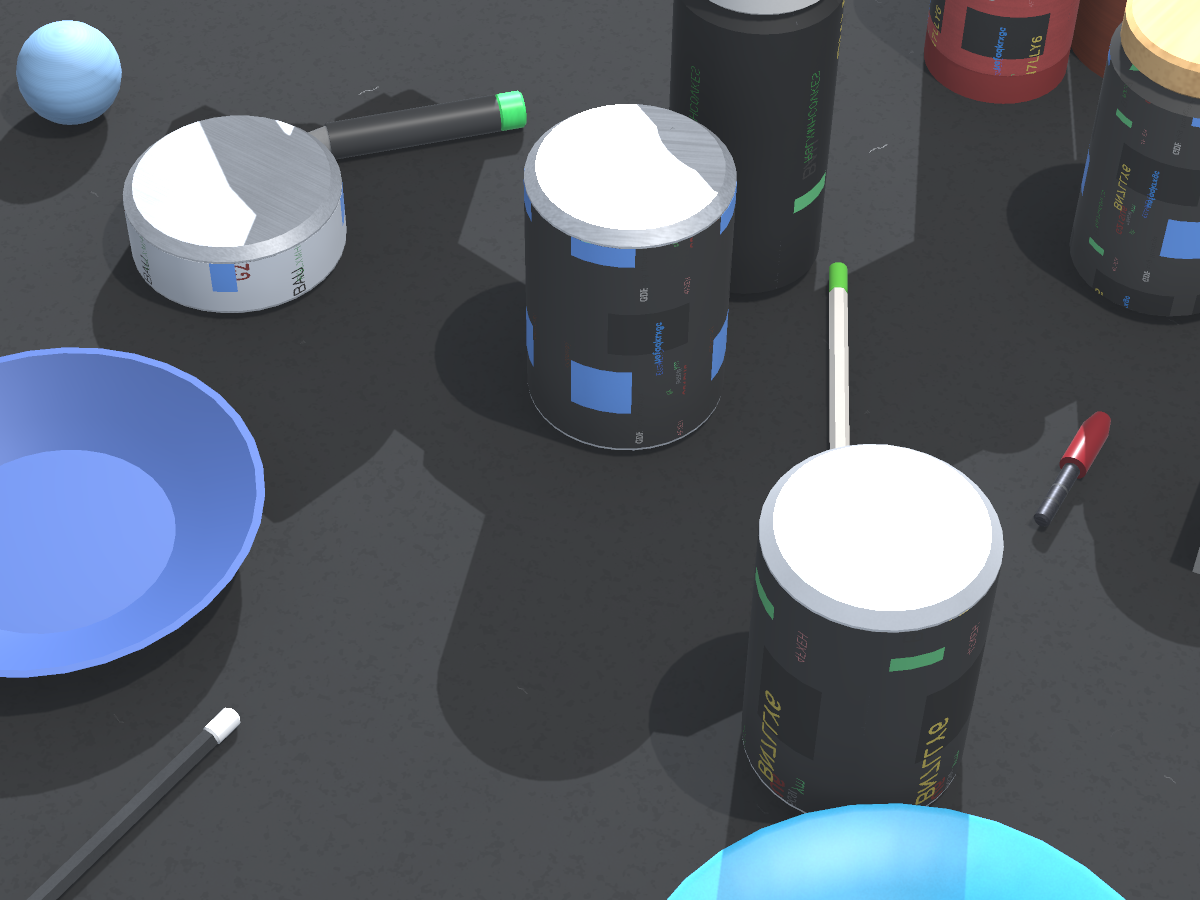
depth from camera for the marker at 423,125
101.3 cm.
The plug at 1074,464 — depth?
89.5 cm.
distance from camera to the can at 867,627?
71.9 cm.
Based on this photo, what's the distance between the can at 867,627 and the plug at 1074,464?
20.5 cm.
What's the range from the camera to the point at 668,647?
84.8 cm.
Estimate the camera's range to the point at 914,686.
74.2 cm.
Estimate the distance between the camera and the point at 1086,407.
92.6 cm.
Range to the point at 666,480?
89.9 cm.
